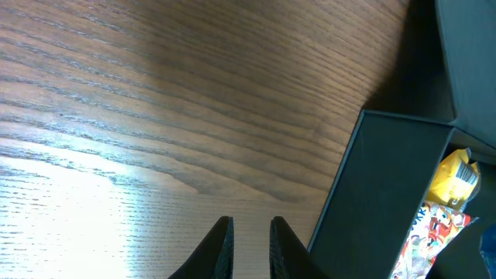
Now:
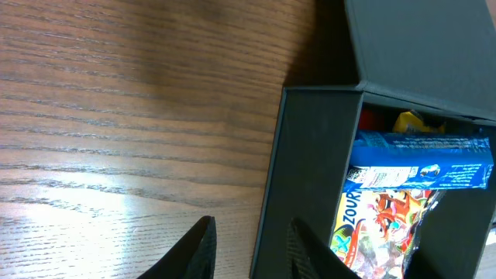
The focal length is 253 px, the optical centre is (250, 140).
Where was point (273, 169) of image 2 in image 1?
[340, 177]
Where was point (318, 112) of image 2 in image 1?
[402, 136]
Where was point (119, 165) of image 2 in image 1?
[230, 152]
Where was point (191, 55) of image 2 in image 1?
[303, 70]
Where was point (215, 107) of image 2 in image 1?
[310, 116]
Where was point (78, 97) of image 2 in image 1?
[217, 89]
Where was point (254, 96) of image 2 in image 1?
[339, 113]
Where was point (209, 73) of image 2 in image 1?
[313, 87]
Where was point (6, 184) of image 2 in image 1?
[147, 152]
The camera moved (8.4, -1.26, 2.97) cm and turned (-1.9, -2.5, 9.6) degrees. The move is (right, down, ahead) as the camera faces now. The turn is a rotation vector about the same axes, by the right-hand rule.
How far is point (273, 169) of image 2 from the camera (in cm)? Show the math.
Match in image 1: (340, 177)
Lens distortion: small
Without the rotation = (340, 177) rotated by (1.9, 2.5, -9.6) degrees = (357, 152)
Shift in x = 357 - 273 = 84 px
Pixels from centre = 357 - 250 = 107 px
Depth = (focal length * move right - pixels from centre * move ahead) / shift = (253 * 8.4 - 107 * 2.97) / 84 = (2125.2 - 317.79) / 84 = 1807.41 / 84 = 21.5 cm
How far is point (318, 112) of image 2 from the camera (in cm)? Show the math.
Match in image 1: (402, 136)
Lens distortion: small
Without the rotation = (402, 136) rotated by (1.9, 2.5, -9.6) degrees = (414, 100)
Shift in x = 414 - 318 = 96 px
Pixels from centre = 414 - 250 = 164 px
Depth = (focal length * move right - pixels from centre * move ahead) / shift = (253 * 8.4 - 164 * 2.97) / 96 = (2125.2 - 487.08) / 96 = 1638.12 / 96 = 17.1 cm
